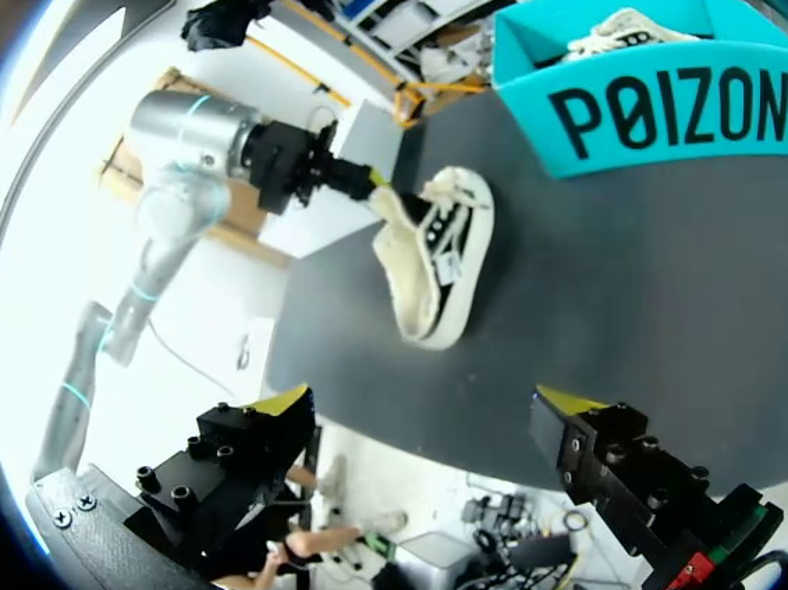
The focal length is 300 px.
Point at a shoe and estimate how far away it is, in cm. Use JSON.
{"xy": [430, 248], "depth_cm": 32.1}
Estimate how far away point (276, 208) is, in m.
0.278
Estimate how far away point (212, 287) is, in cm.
127.5
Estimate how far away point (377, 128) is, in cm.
60.8
